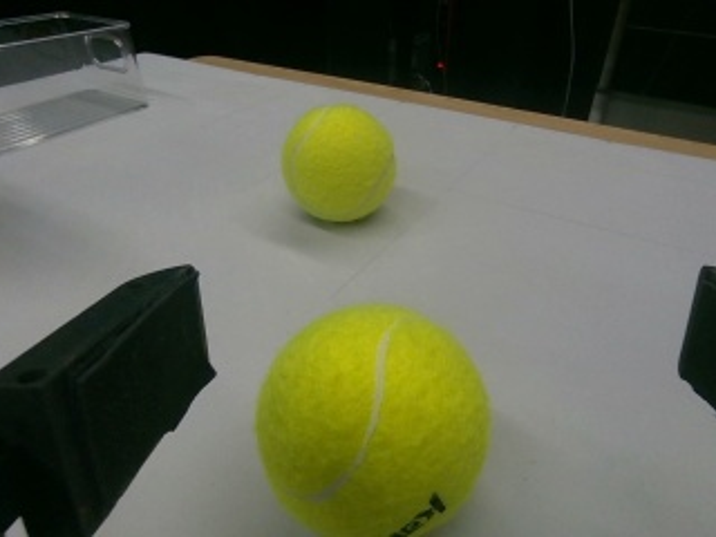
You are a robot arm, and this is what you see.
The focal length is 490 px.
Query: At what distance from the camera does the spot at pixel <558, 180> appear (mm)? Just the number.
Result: 331
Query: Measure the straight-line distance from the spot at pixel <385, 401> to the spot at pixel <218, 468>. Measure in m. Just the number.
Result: 0.087
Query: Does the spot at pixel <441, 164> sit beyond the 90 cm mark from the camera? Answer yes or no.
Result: No
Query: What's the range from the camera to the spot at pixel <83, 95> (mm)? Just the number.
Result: 431
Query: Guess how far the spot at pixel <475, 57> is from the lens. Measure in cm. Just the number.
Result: 164.2
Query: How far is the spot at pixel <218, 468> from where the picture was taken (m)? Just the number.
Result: 0.169
